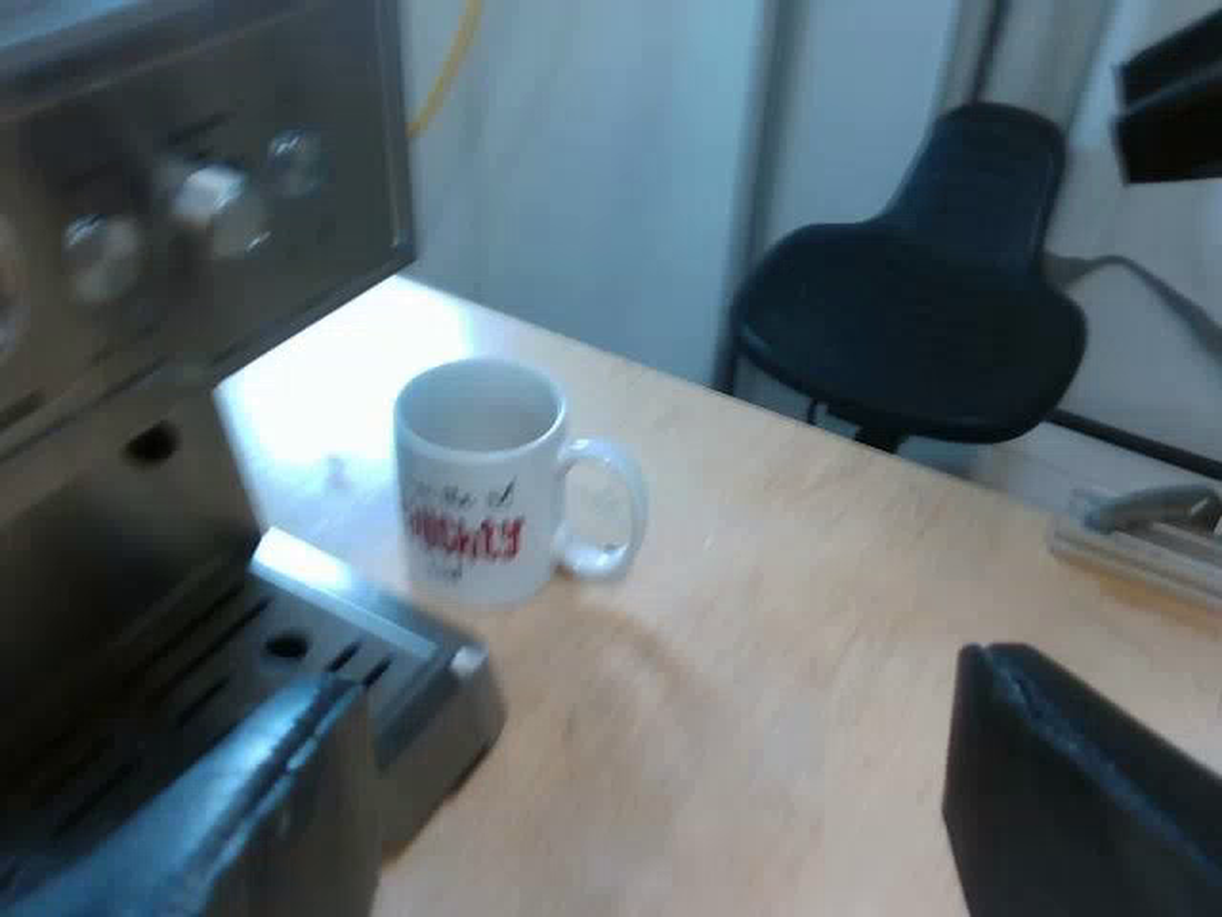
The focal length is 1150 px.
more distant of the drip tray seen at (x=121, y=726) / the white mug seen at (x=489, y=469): The white mug.
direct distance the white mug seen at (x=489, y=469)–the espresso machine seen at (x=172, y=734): 16 centimetres.
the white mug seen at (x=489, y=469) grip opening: 11 centimetres.
